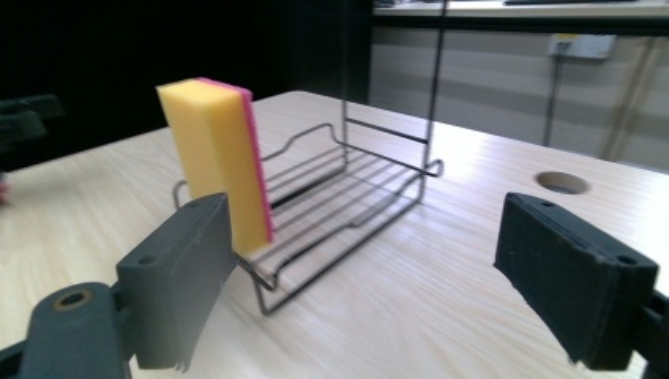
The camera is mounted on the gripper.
Q1. quick q: the spot at x=127, y=29 farther from cam than the spot at x=439, y=101? (yes/no)
A1. No

Q2. How far is the spot at x=84, y=195 from me, looking through this camera (m)?
A2. Roughly 0.397 m

Q3. Can you tell if the spot at x=584, y=57 is more than 0.83 m away from the camera? (yes/no)
A3. Yes

Q4. What's the depth of the spot at x=631, y=258 in this frame (m)?
A4. Roughly 0.064 m

Q5. The spot at x=631, y=258 is how far from the spot at x=144, y=172 (m)?
A5. Roughly 0.482 m

Q6. Give me the depth of the spot at x=404, y=341. Report lengths in m.
A6. Roughly 0.212 m

Q7. In this picture, how far from the camera is the spot at x=144, y=172 (m)?
A7. Roughly 0.440 m

Q8. Can you estimate how far the spot at x=84, y=195 is from the spot at x=439, y=101 (m)?
A8. Roughly 1.404 m

